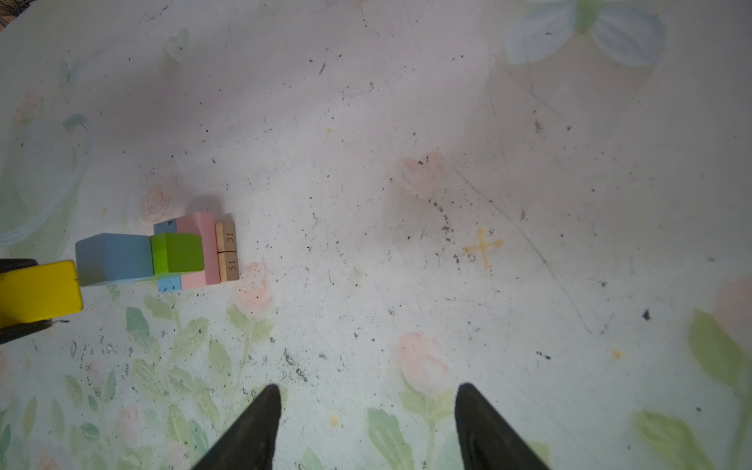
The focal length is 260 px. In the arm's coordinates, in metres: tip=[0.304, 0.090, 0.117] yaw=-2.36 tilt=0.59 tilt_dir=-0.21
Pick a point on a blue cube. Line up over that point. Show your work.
Blue cube: pixel (113, 257)
Going straight down, the gripper lands at: (415, 324)
Error right in the picture ≈ -0.188 m
Error up in the picture ≈ 0.047 m
Picture right, in the arm's axes = (cos(yaw), sin(yaw)) = (cos(-2.36), sin(-2.36)) = (-0.710, -0.704)
Picture up, in the arm's axes = (-sin(yaw), cos(yaw)) = (0.704, -0.710)
Move = error right × picture right + error up × picture up = -0.188 × (-0.710, -0.704) + 0.047 × (0.704, -0.710) = (0.167, 0.099) m
New position = tip + move = (0.304, 0.090) + (0.167, 0.099) = (0.471, 0.189) m
Distance to move = √(0.167² + 0.099²) = 0.194 m
Lined up before moving (within 0.02 m)? 0.194 ≥ 0.02, so no
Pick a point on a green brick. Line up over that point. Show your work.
Green brick: pixel (176, 248)
Going straight down, the gripper lands at: (415, 324)
Error right in the picture ≈ -0.174 m
Error up in the picture ≈ 0.053 m
Picture right, in the arm's axes = (cos(yaw), sin(yaw)) = (cos(-2.36), sin(-2.36)) = (-0.710, -0.704)
Picture up, in the arm's axes = (-sin(yaw), cos(yaw)) = (0.704, -0.710)
Move = error right × picture right + error up × picture up = -0.174 × (-0.710, -0.704) + 0.053 × (0.704, -0.710) = (0.161, 0.085) m
New position = tip + move = (0.304, 0.090) + (0.161, 0.085) = (0.465, 0.175) m
Distance to move = √(0.161² + 0.085²) = 0.182 m
Lined up before moving (within 0.02 m)? 0.182 ≥ 0.02, so no
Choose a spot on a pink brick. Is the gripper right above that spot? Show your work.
Pink brick: pixel (197, 222)
Going straight down, the gripper lands at: (415, 324)
Error right in the picture ≈ -0.181 m
Error up in the picture ≈ 0.074 m
Picture right, in the arm's axes = (cos(yaw), sin(yaw)) = (cos(-2.36), sin(-2.36)) = (-0.710, -0.704)
Picture up, in the arm's axes = (-sin(yaw), cos(yaw)) = (0.704, -0.710)
Move = error right × picture right + error up × picture up = -0.181 × (-0.710, -0.704) + 0.074 × (0.704, -0.710) = (0.181, 0.075) m
New position = tip + move = (0.304, 0.090) + (0.181, 0.075) = (0.485, 0.165) m
Distance to move = √(0.181² + 0.075²) = 0.196 m
Lined up (within 0.02 m)? 0.196 ≥ 0.02, so no
